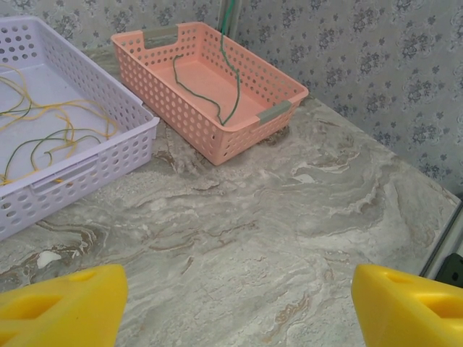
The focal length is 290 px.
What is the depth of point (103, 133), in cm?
43.1
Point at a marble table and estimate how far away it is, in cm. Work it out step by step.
Position in the image: (289, 202)
Endpoints: (41, 221), (448, 221)
Span in the image = 448 - 41 = 407 px
Physical span ≈ 59.4 cm
Depth = focal length * physical span / span in the image = 290 * 59.4 / 407 = 42.3 cm
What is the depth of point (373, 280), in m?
0.081
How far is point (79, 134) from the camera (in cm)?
42.1
